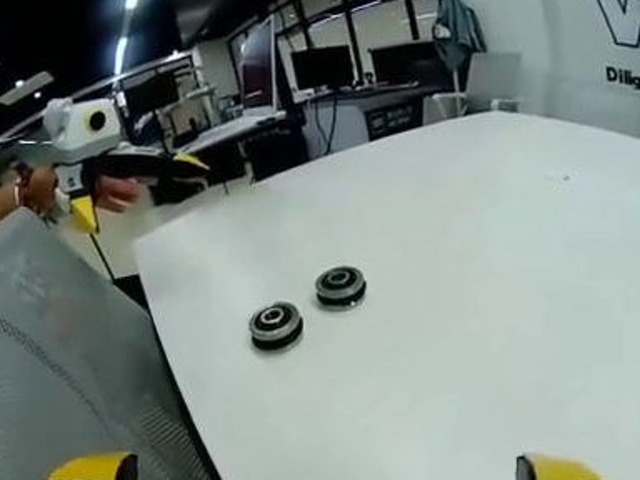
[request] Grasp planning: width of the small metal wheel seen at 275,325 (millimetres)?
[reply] Maybe 42 millimetres.
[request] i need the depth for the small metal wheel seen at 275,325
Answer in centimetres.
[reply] Maybe 27.4 centimetres.
